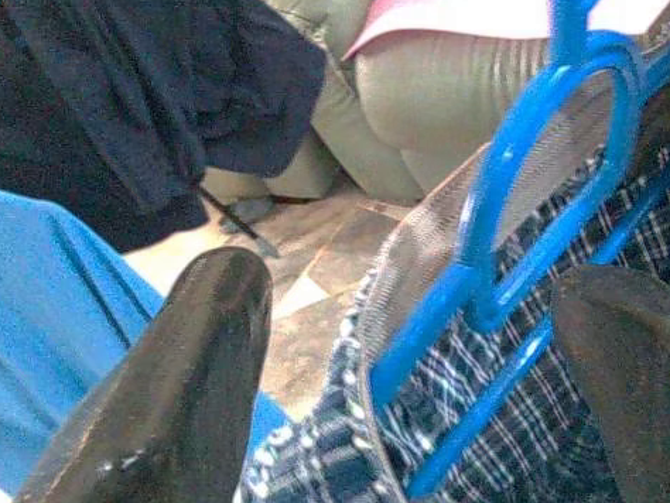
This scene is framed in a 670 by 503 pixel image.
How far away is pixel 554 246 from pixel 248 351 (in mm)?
132

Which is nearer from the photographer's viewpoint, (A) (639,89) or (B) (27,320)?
(A) (639,89)

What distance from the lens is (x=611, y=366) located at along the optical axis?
81mm

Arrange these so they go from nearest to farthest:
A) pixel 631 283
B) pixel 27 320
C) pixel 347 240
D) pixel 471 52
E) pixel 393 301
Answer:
pixel 631 283, pixel 393 301, pixel 27 320, pixel 471 52, pixel 347 240

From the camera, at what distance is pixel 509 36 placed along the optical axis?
0.77 meters

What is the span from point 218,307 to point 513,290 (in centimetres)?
11.9

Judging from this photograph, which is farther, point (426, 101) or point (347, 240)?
point (347, 240)

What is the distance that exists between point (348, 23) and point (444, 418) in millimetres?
844

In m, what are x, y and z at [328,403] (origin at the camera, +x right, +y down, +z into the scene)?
(-0.001, 0.036, 0.133)

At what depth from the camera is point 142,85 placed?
23.89 inches

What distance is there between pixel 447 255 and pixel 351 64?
0.84m

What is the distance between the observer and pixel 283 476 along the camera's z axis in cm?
13.5

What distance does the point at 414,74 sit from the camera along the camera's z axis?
0.87 m

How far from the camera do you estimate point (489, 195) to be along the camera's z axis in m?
0.15

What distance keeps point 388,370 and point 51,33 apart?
1.812 feet

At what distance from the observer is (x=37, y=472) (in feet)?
0.20

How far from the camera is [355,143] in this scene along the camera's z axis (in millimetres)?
1109

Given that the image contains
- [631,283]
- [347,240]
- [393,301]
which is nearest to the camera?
[631,283]

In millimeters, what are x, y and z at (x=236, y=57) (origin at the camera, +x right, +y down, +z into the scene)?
(-106, -210, 627)

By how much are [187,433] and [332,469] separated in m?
0.07

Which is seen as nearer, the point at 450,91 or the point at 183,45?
the point at 183,45

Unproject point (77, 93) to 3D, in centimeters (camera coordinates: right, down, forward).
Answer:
(-24.7, -15.1, 56.7)

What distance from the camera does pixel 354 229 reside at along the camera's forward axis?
126.3 cm
